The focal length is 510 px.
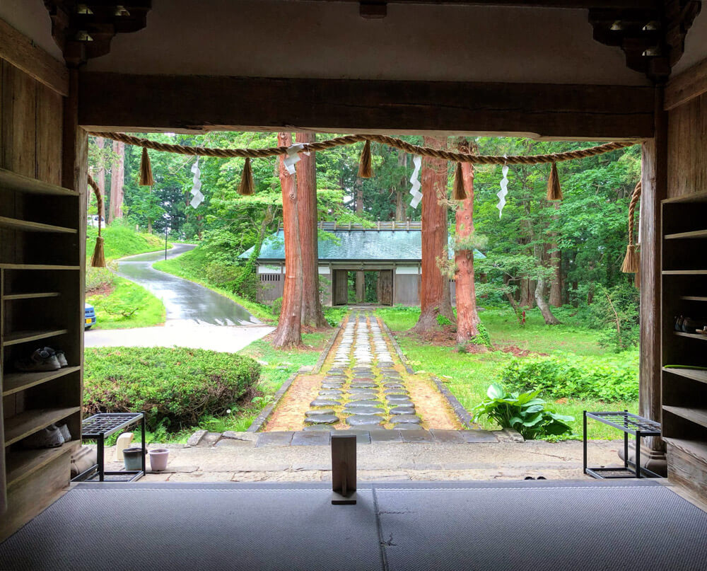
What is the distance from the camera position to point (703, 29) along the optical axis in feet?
9.04

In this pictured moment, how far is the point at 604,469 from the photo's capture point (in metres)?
3.32

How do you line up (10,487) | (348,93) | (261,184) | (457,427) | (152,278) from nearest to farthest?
(10,487) → (348,93) → (457,427) → (261,184) → (152,278)

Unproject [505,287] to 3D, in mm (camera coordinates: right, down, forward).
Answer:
(3586, 50, 12078)

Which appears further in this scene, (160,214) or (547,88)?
(160,214)

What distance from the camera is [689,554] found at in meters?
2.11

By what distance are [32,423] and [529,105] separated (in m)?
3.19

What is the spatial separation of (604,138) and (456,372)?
5036 mm

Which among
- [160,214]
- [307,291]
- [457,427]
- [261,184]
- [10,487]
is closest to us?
[10,487]

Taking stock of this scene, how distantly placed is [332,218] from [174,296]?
20.0 feet

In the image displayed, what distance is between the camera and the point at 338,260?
59.3 feet

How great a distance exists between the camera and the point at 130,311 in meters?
13.8

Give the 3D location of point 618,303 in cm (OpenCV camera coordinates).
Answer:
(504, 34, 975)

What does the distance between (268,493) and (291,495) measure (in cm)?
13

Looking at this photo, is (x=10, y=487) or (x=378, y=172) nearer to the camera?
(x=10, y=487)

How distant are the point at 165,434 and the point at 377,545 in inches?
113

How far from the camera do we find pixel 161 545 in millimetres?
2178

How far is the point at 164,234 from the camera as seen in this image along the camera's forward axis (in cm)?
3058

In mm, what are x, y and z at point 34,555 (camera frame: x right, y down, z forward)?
(-1291, 1090, 2076)

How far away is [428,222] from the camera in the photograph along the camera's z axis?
1167 cm

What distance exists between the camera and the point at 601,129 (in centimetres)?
310

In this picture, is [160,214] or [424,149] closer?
[424,149]

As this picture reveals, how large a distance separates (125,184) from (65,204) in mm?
26683
